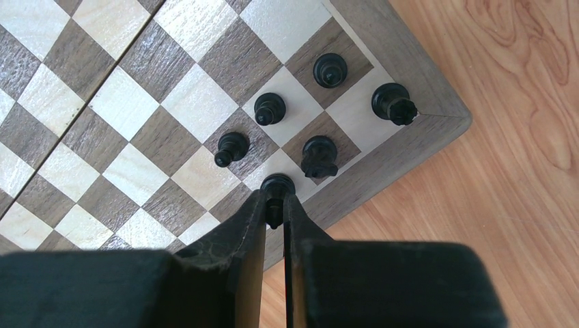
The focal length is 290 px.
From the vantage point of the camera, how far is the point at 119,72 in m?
0.149

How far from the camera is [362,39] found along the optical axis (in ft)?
0.436

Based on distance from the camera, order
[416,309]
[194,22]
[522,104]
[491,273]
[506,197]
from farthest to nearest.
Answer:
[491,273]
[506,197]
[522,104]
[194,22]
[416,309]

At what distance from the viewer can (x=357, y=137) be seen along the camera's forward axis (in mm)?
151

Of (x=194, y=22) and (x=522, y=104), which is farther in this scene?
(x=522, y=104)

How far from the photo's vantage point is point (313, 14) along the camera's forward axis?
131mm

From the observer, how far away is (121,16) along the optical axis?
13.9 cm

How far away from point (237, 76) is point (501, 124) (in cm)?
15.0

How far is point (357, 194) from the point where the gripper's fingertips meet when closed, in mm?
48

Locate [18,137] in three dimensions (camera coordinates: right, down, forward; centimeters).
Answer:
(-15.7, -1.4, 17.0)

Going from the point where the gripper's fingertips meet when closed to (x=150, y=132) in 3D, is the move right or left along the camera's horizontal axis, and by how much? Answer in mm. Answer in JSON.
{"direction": "left", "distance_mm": 69}

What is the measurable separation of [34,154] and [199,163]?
0.102m

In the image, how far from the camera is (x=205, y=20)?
0.136m

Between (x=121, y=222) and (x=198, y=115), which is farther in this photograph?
(x=121, y=222)

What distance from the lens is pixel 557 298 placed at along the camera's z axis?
0.678 ft

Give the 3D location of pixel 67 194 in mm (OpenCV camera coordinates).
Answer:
(-137, 20, 182)

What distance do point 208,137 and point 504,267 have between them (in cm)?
21.6

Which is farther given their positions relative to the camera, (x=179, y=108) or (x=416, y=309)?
(x=179, y=108)

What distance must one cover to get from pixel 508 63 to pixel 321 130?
0.105 m

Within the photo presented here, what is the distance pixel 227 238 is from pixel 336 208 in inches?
3.69

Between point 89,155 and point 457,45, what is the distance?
0.213 metres

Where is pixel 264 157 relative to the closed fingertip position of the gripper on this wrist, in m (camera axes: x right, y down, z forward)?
(-0.006, -0.021, 0.011)

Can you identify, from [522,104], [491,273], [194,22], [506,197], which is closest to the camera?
[194,22]

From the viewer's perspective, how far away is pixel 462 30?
150 mm

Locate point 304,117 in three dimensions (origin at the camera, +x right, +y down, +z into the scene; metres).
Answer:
(0.009, -0.023, 0.149)

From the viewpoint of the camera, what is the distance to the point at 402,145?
0.493ft

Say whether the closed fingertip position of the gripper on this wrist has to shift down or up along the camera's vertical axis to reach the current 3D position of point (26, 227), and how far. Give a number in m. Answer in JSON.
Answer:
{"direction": "down", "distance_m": 0.026}
